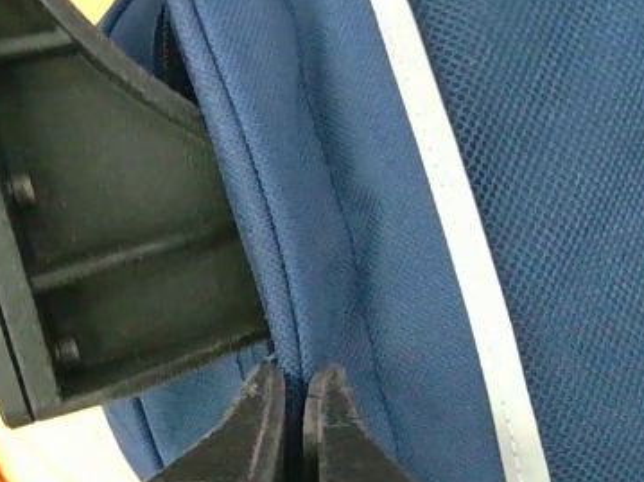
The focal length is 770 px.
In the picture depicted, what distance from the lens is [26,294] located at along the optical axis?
12.9cm

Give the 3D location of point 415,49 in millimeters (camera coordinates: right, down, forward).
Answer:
(19, -39, 158)

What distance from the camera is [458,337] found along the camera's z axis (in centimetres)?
15.6

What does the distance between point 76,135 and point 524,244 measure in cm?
9.2

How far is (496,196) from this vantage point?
16.3 cm

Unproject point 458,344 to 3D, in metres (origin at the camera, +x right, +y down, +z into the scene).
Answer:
(0.028, 0.021, 0.156)

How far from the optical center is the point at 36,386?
130 mm

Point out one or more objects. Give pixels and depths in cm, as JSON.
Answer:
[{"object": "bag", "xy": [583, 178], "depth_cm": 16.5}]

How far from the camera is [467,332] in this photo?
0.514 feet

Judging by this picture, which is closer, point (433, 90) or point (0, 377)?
point (0, 377)

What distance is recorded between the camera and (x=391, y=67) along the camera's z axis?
6.19 inches

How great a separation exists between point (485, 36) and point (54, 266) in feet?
0.32

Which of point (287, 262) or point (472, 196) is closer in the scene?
point (287, 262)

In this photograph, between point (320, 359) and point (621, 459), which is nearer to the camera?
point (320, 359)

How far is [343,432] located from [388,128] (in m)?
0.07

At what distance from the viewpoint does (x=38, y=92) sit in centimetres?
13.9

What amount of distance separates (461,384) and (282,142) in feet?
0.20

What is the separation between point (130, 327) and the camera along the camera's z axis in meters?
0.15
